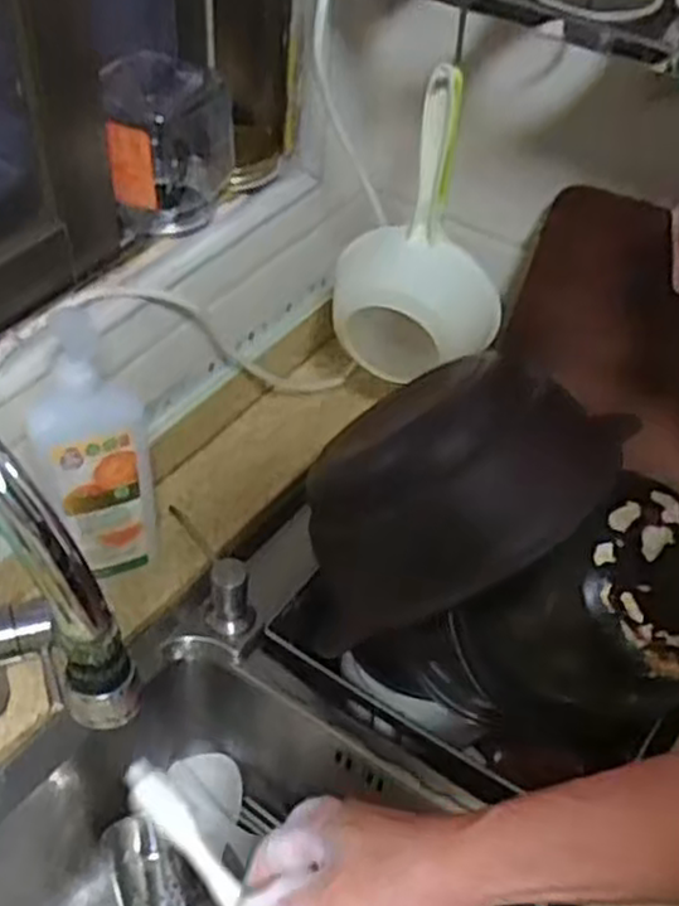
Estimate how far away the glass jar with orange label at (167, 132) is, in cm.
71.0
